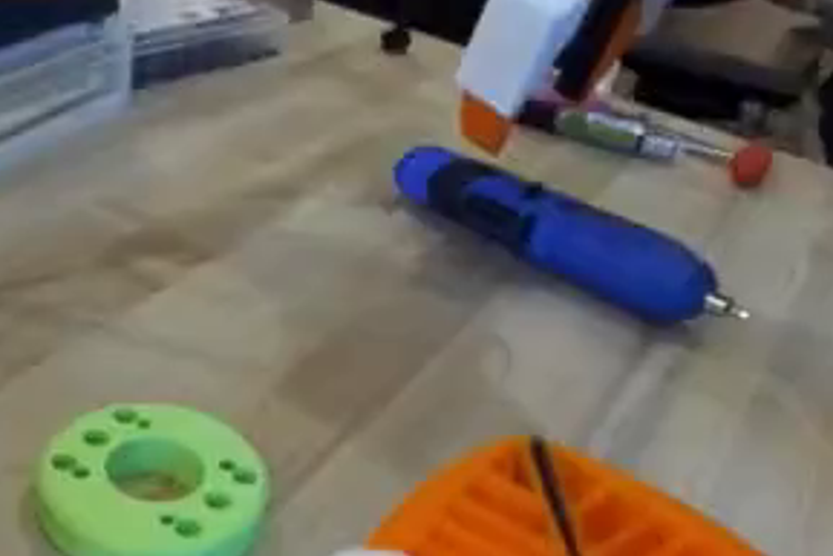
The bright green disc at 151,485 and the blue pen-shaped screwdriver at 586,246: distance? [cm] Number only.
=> 30.9
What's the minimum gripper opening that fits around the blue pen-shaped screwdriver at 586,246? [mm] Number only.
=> 42
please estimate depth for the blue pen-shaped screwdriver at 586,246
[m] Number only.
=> 0.590
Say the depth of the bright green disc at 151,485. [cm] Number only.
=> 41.8
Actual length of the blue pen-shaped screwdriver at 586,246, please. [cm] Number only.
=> 22.1
